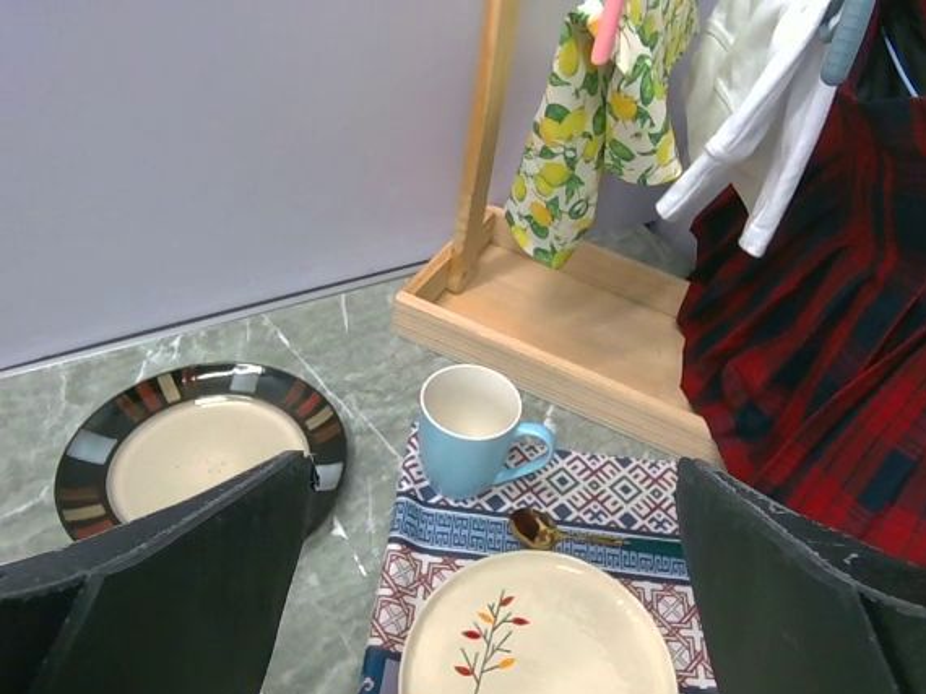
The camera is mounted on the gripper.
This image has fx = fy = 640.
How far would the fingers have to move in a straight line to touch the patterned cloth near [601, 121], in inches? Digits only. 15
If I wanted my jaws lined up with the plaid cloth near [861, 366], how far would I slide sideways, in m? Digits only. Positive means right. 0.25
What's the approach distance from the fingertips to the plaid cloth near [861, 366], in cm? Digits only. 23
